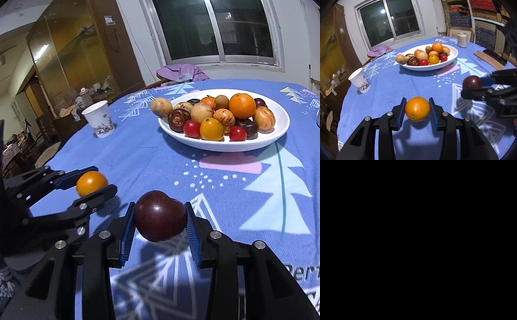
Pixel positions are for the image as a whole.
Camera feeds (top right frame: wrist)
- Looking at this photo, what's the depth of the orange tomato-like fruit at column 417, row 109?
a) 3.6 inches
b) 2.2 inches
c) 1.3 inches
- a
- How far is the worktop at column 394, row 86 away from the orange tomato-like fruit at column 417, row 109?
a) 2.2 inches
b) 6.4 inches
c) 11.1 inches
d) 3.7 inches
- b
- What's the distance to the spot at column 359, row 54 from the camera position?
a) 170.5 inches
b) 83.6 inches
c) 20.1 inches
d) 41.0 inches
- d
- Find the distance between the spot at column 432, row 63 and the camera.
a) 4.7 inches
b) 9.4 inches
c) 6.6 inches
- b
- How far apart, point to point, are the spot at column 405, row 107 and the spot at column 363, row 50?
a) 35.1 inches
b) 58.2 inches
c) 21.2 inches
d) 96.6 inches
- b
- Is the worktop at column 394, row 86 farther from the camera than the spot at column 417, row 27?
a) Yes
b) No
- b
